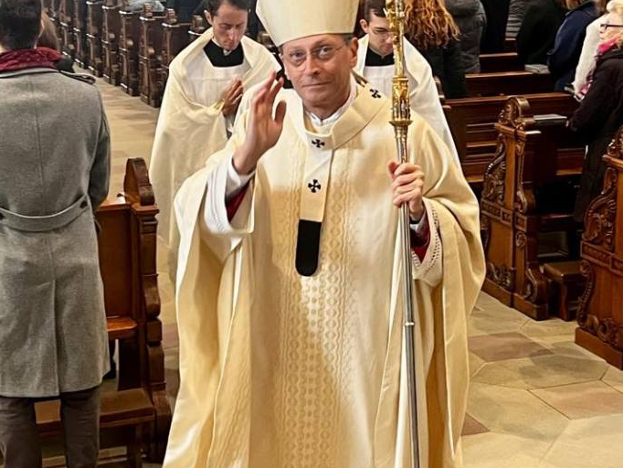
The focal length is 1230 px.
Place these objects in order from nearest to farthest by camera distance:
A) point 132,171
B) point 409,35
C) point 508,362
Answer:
point 132,171, point 508,362, point 409,35

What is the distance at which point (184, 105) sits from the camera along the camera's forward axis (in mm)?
5158

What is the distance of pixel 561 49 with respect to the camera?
298 inches

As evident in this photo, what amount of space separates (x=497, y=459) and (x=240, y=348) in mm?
2077

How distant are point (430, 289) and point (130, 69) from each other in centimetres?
1141

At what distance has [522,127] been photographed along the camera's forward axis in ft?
21.7

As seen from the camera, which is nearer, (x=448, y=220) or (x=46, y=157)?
(x=448, y=220)

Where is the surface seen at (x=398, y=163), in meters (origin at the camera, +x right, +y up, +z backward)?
(0.20, 0.16, -2.80)

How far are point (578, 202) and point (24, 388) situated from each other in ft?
11.9

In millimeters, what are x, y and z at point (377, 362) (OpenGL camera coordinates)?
(171, -330, -3187)

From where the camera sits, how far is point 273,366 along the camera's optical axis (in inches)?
127

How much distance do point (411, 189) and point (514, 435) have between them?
2.63m

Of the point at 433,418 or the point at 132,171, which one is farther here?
the point at 132,171

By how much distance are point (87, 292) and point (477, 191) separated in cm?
424

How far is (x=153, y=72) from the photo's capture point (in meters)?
13.1

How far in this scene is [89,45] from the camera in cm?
1627

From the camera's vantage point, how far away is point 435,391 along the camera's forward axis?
3315 millimetres

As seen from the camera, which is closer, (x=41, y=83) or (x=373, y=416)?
(x=373, y=416)

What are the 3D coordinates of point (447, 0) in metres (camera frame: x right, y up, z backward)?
(0.89, 1.53, -7.97)

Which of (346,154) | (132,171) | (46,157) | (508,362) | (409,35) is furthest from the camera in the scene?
(409,35)

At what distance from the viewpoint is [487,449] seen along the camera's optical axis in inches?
197

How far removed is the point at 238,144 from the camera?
299 cm

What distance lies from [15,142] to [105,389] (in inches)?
75.2
